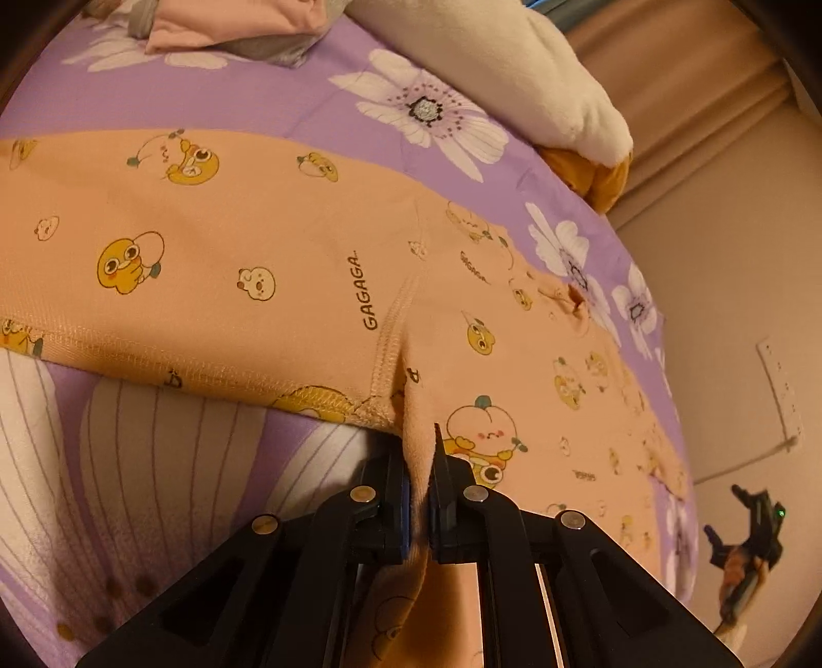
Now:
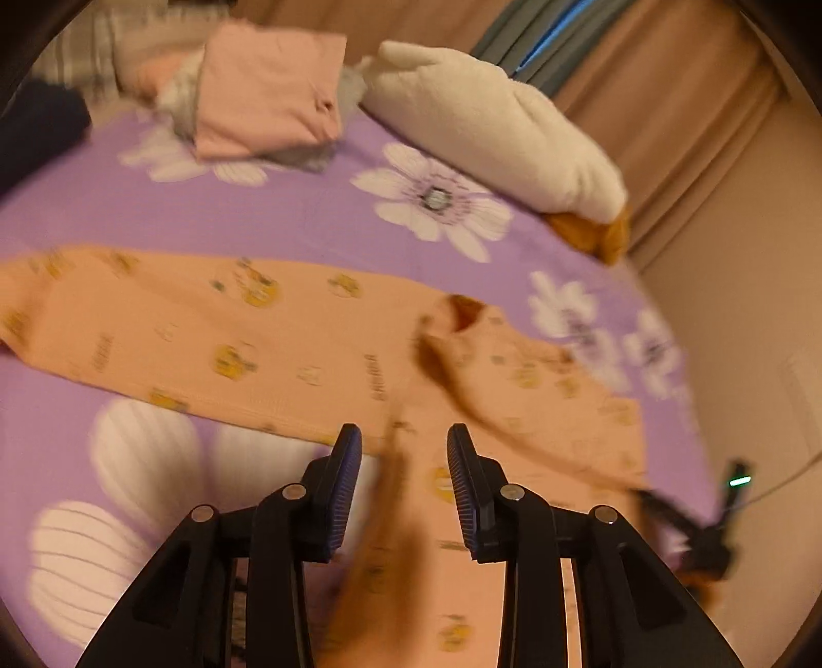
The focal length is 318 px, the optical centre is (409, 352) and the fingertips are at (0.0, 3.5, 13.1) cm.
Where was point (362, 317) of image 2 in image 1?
[339, 205]
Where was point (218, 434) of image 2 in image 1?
[88, 395]
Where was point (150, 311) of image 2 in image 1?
[37, 202]
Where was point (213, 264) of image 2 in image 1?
[136, 139]
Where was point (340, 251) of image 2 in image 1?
[311, 136]
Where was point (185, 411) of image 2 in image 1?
[39, 355]
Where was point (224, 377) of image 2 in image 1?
[109, 290]
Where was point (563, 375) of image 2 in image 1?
[577, 317]
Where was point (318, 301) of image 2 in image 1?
[275, 179]
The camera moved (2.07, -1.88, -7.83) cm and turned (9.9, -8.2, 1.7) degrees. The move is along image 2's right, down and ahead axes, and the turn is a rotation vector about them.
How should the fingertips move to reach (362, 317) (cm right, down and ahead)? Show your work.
Same point in image 1: (339, 205)
Lens distortion: too large to triangulate
Estimated depth ≈ 23.3 cm
Right of the camera = (x - centre x) · depth / focal length = (362 - 409) · 23.3 / 318 = -3.4 cm
Down from the camera = (y - centre y) · depth / focal length = (317 - 352) · 23.3 / 318 = -2.6 cm
Offset = (right, down, depth) - fingertips = (-3.4, -2.6, 23.3) - (0.0, 3.5, 13.1) = (-3.4, -6.1, 10.2) cm
If I closed now, would that point be between the fingertips? no
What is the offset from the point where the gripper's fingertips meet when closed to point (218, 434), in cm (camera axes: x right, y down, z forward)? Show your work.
Same point in image 1: (88, 395)
Lens distortion: too large to triangulate
Estimated depth ≈ 13.9 cm
Right of the camera ≈ -9.9 cm
Down from the camera ≈ 4.2 cm
Offset = (right, down, depth) - fingertips = (-9.9, 4.2, 13.9) - (0.0, 3.5, 13.1) = (-9.9, 0.7, 0.8) cm
If I closed now, would that point be between the fingertips? no
